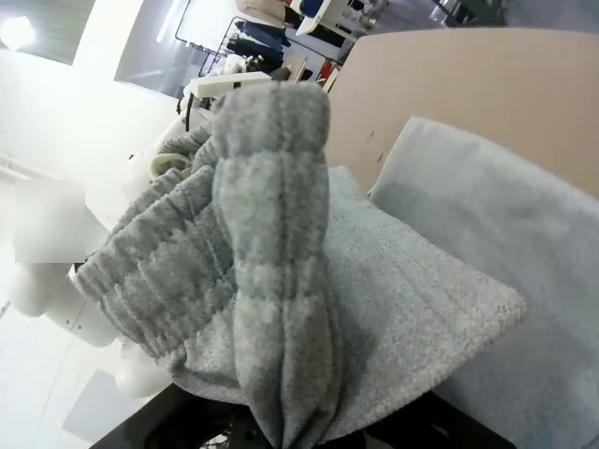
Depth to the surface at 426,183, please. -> 0.3 m.
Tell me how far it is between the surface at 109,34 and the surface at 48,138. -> 1.4 m.
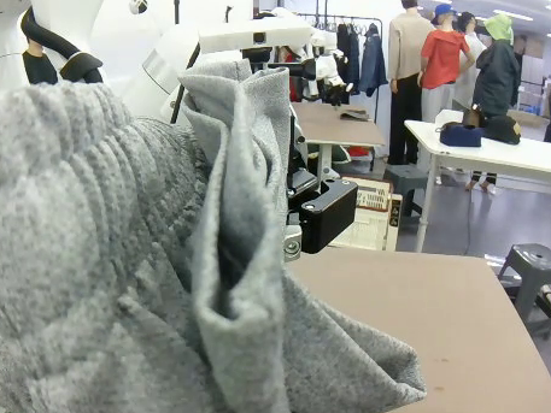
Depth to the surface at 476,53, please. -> 3.6 m.
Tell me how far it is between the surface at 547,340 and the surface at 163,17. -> 2.8 m.
